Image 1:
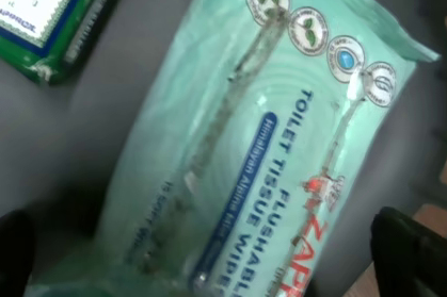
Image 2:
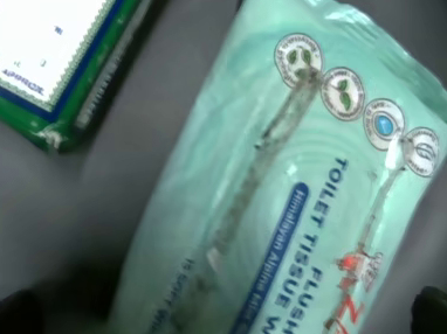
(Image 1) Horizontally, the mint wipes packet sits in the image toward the right.
